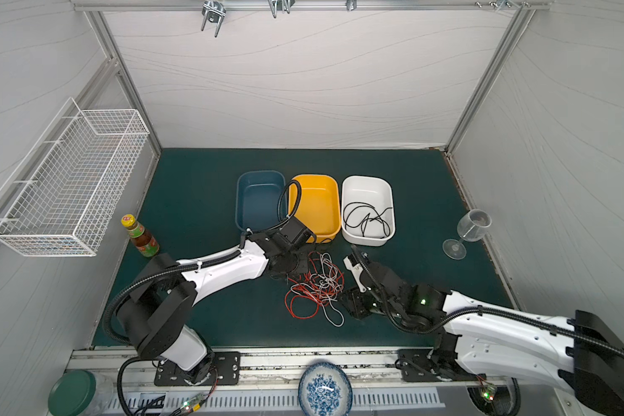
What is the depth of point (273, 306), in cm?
84.7
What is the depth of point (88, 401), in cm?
62.4
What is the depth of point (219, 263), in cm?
51.4
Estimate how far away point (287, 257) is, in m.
0.665
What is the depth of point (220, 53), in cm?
96.0
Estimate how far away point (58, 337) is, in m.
0.726
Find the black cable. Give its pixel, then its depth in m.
(382, 220), 1.018 m
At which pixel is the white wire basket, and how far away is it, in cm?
(57, 200), 68.5 cm
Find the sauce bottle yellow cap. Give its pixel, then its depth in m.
(147, 246), 0.887 m
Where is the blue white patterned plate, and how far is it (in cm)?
(325, 391), 71.2 cm
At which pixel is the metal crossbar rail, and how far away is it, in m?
(203, 2), 0.787 m
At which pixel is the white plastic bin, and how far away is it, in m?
(368, 219), 1.005 m
